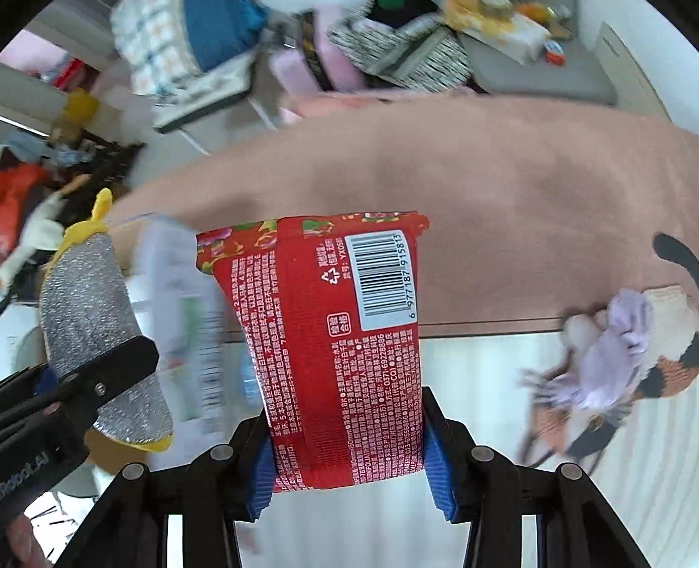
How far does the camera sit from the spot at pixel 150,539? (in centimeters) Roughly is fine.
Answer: around 4 centimeters
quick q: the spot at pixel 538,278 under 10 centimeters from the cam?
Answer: no
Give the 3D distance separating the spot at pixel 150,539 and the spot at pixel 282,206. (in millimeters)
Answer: around 323 millimeters
